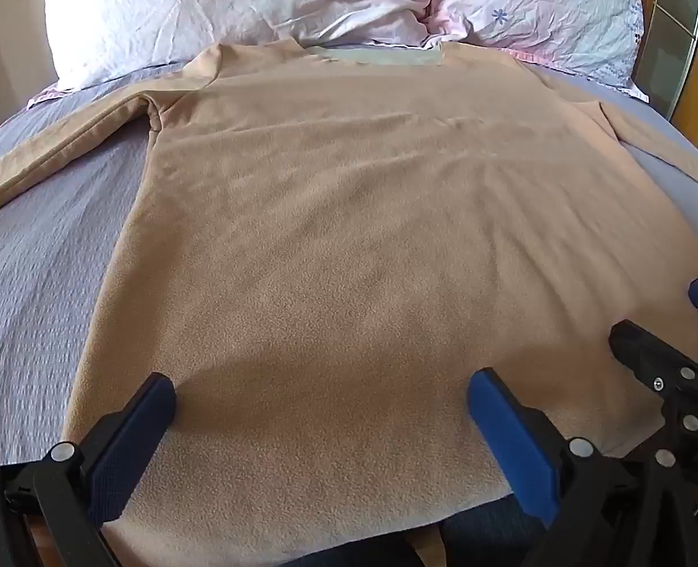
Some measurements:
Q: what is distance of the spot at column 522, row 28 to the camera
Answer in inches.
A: About 14.5 in from the camera.
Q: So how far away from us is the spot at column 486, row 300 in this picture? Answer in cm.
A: The camera is 14.6 cm from the spot at column 486, row 300.
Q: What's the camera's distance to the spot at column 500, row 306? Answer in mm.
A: Somewhere near 145 mm.
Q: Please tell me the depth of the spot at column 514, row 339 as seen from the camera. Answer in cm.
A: 13.6 cm or so.
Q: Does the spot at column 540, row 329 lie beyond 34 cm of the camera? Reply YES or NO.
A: NO
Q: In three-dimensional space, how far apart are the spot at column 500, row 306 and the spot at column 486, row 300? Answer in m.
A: Somewhere around 0.007 m.
